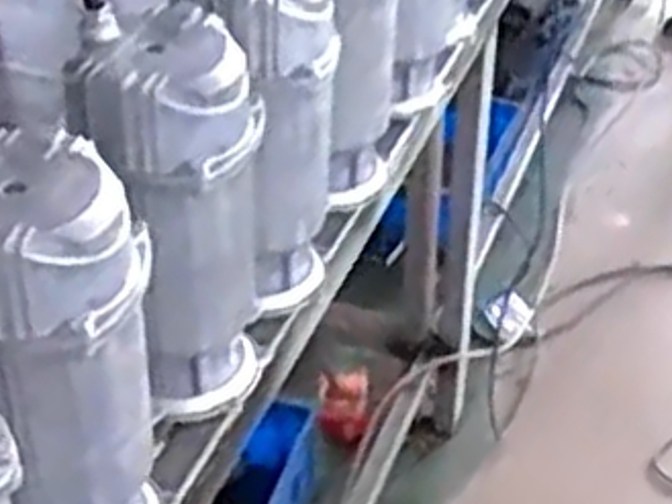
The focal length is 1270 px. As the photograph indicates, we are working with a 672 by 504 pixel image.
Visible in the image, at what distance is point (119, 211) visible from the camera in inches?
29.94

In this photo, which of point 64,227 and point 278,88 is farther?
point 278,88

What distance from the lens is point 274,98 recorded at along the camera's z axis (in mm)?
975

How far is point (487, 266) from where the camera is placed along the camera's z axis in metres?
2.407

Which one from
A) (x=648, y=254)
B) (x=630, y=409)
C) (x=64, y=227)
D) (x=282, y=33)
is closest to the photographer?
(x=64, y=227)

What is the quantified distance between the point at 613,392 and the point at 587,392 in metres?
0.048

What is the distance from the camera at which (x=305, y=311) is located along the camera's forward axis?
116.1 centimetres

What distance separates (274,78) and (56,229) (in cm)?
27.7

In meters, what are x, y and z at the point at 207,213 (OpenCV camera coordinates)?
(-0.088, -0.026, 0.913)

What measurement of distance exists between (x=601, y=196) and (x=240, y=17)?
6.427 feet

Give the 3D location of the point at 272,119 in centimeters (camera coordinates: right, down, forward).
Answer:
(-4.6, -9.9, 99.0)

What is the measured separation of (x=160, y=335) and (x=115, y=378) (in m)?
0.165

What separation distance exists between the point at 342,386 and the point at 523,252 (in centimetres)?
49.5

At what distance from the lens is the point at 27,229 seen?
723 millimetres

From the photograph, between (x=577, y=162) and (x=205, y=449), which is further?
(x=577, y=162)

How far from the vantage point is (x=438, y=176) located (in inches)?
76.50

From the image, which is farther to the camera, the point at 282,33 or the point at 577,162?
the point at 577,162

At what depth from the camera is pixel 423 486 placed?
2128mm

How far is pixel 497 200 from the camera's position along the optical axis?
250.7 cm

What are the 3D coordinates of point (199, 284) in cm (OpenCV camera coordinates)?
(-9.7, 2.5, 94.3)

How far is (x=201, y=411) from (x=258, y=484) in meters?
1.034

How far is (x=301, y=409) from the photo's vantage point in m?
2.087

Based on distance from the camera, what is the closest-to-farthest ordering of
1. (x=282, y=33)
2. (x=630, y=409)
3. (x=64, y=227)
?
(x=64, y=227)
(x=282, y=33)
(x=630, y=409)
